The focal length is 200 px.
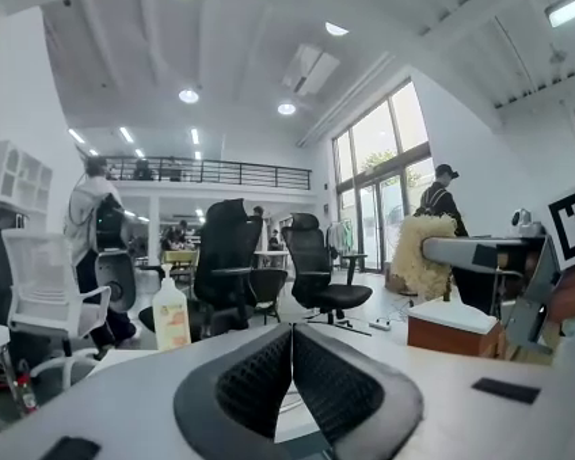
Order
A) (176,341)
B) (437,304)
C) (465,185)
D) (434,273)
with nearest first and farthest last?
(434,273) → (176,341) → (437,304) → (465,185)

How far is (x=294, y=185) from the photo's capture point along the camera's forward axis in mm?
7032

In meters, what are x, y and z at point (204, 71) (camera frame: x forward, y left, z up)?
(4.562, 2.314, 4.350)

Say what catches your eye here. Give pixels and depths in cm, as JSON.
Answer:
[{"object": "soap bottle", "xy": [171, 312], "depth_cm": 52.3}]

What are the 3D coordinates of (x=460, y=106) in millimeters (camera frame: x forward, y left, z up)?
(2434, -2831, 2007)

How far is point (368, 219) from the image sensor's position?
524.6 cm

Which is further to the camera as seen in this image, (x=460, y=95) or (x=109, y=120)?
(x=109, y=120)

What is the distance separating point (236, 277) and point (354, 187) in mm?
5313

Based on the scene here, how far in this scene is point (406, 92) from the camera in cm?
378.8

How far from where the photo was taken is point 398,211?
4.300 meters

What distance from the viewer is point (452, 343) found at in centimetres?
71.0

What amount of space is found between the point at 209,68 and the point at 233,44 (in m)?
1.060

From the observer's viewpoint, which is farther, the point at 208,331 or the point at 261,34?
the point at 261,34

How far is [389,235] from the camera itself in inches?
177.89

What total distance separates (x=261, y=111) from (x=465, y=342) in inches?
291.22

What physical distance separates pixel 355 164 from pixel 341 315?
507.1cm

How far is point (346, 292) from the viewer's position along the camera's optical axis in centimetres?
153.2

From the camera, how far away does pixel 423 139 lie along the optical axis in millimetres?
3554
